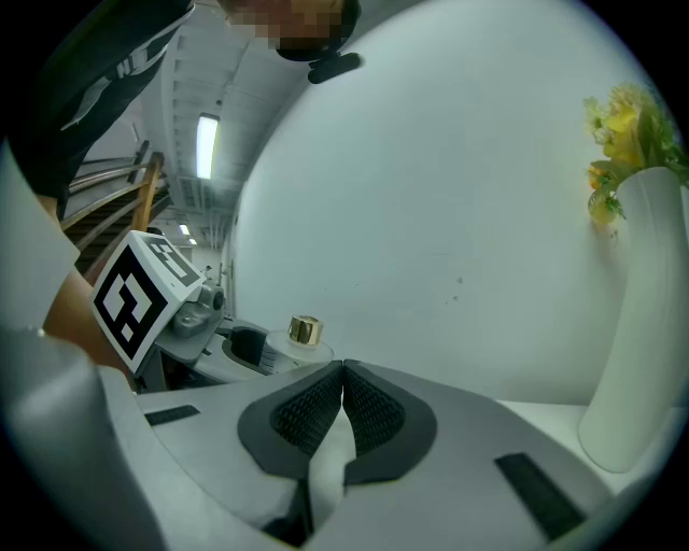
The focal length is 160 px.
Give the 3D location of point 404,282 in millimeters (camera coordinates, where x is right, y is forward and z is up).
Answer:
(107, 285, -14)

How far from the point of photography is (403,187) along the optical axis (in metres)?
0.28

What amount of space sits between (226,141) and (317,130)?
2097 mm

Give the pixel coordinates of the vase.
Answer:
(637, 322)

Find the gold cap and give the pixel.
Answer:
[306,329]

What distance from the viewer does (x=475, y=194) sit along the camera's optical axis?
7.34 inches

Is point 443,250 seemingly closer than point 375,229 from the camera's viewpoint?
Yes

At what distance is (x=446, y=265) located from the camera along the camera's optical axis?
22.8 centimetres

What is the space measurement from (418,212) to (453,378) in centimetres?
28.8

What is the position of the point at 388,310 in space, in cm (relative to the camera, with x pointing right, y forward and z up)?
(8.5, 31.3, -7.2)

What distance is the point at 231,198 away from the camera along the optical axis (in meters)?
2.67

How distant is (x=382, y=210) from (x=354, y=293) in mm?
196

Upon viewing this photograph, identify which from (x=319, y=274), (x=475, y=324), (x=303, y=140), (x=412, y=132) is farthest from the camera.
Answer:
(x=303, y=140)

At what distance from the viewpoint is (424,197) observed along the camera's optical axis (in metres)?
0.25

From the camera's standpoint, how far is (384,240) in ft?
1.03

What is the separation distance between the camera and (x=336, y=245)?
429 millimetres

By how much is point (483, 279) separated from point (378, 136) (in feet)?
1.21

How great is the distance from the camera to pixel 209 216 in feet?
10.51

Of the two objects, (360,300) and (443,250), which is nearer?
(443,250)
